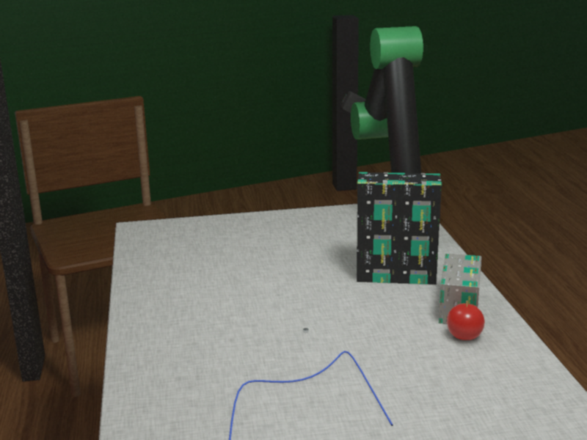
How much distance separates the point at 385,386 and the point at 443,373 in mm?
103

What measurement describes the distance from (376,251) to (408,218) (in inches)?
3.60

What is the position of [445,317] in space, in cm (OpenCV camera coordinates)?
(26.9, 17.4, 148.3)

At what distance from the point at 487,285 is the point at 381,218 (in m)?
0.250

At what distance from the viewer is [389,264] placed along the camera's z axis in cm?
162.6

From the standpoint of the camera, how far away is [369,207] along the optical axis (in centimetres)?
158.6

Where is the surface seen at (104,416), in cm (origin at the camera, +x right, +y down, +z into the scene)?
(-28.3, 29.4, 125.0)

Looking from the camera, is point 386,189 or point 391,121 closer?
point 386,189

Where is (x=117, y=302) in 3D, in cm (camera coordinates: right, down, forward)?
(-33.6, 15.7, 158.9)

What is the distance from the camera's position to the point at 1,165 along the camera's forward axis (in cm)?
249.0

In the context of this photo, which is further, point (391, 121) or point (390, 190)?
point (391, 121)

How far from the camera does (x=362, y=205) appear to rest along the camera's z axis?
158.7 centimetres

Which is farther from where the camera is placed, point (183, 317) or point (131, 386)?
point (183, 317)

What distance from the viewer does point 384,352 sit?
1.403 meters

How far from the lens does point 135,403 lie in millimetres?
1279

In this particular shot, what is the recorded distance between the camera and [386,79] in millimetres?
1739

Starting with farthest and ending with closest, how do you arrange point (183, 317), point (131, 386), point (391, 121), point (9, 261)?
point (9, 261) > point (391, 121) > point (183, 317) > point (131, 386)

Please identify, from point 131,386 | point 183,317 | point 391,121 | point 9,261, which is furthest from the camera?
point 9,261

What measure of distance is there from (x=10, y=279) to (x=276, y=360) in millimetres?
1510

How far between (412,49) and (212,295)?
2.127 ft

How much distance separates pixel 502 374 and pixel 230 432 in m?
0.450

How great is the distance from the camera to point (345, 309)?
5.067 ft

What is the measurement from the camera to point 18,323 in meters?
2.686
